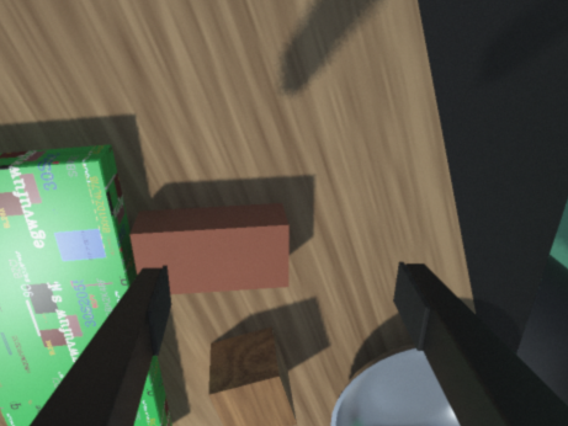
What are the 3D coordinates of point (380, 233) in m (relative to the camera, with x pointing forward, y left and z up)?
(0.246, -0.053, -0.011)

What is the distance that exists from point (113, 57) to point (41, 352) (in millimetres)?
158

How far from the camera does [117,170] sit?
212 mm

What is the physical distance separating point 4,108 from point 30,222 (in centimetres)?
5.3

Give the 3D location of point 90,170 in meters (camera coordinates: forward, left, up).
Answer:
(0.187, 0.085, 0.019)

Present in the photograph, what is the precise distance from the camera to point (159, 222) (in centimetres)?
21.2

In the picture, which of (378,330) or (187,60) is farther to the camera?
(378,330)

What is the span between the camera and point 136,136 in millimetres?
206

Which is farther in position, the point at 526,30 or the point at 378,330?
the point at 378,330

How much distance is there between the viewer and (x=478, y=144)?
9.08 inches

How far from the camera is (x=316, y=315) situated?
0.875 feet

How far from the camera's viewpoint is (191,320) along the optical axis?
0.258 m

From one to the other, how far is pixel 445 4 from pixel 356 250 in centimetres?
12.8

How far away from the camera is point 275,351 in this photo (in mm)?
248

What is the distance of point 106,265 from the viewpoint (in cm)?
20.9

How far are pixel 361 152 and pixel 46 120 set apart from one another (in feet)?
0.498

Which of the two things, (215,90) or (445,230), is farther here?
(445,230)
